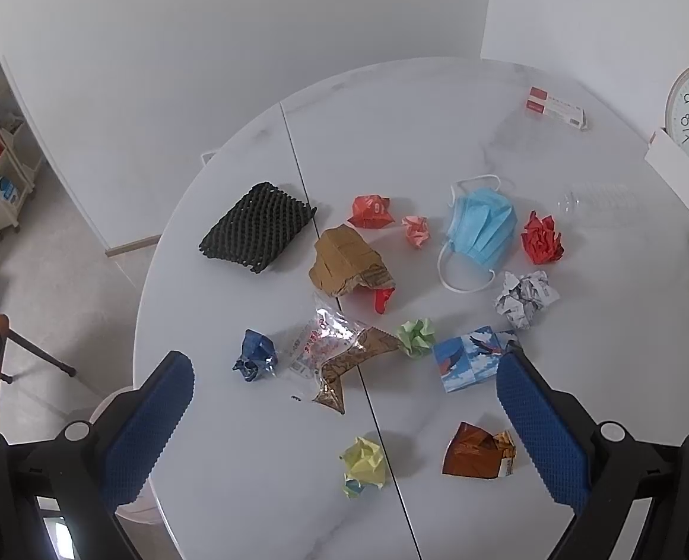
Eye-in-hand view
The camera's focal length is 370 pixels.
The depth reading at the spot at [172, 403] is 3.8 inches.
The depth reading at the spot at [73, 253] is 57.3 inches.
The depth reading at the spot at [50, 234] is 60.6 inches.
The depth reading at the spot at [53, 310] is 50.3 inches.
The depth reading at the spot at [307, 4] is 33.9 inches.
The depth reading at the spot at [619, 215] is 18.3 inches.
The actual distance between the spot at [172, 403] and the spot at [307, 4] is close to 45.1 inches.
